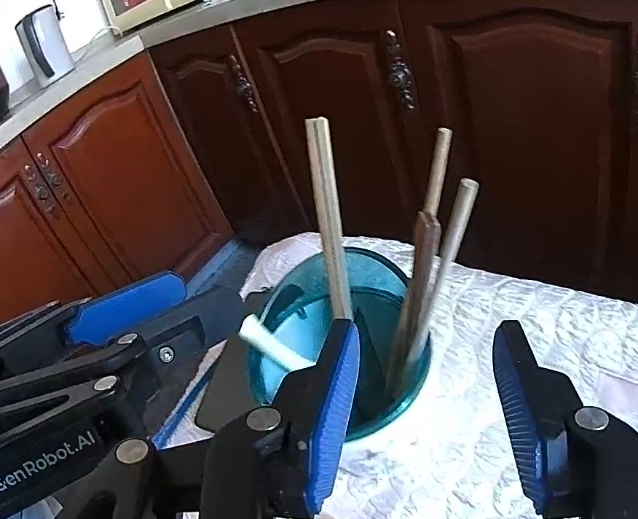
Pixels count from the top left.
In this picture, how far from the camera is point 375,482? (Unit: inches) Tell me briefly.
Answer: Roughly 12.6 inches.
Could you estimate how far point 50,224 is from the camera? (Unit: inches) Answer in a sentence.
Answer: I'd estimate 40.1 inches.
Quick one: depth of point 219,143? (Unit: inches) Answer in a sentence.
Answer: It's about 46.5 inches away.
